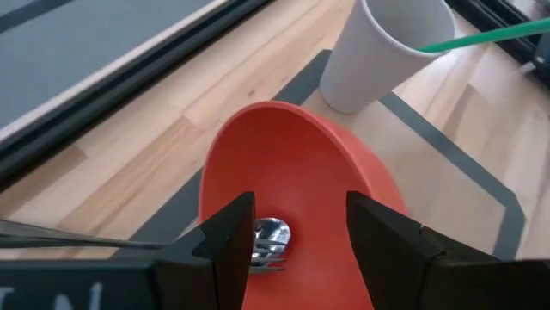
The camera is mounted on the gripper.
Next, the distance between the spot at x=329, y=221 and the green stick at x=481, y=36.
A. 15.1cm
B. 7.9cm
A. 15.1cm
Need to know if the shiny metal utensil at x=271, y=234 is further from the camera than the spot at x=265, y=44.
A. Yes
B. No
B. No
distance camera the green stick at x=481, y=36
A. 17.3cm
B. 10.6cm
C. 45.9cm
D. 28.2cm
A. 17.3cm
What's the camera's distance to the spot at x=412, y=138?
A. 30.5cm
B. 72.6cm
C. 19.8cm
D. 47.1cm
A. 30.5cm
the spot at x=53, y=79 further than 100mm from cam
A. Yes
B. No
A. Yes
